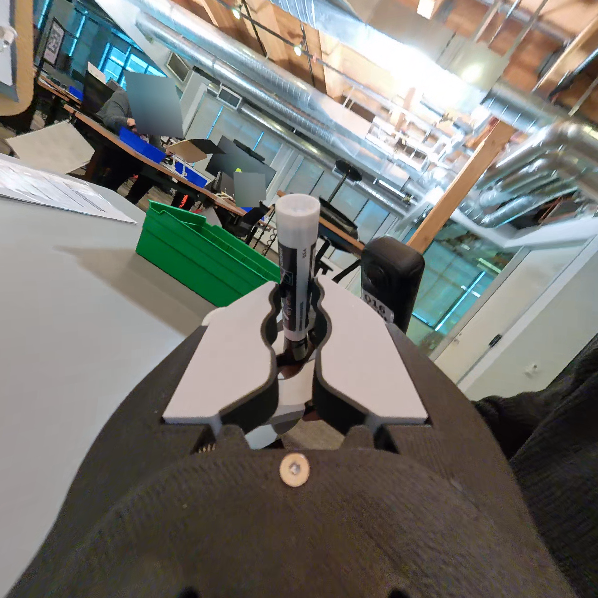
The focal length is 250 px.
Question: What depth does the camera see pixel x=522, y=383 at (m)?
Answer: 2.446 m.

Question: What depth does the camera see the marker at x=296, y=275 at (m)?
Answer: 0.121 m.

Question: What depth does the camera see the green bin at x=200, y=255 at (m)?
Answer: 0.454 m.

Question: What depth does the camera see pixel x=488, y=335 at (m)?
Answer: 2.908 m.

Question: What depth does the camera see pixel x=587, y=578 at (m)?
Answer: 0.161 m.

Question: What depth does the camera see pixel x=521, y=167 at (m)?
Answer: 2.323 m.

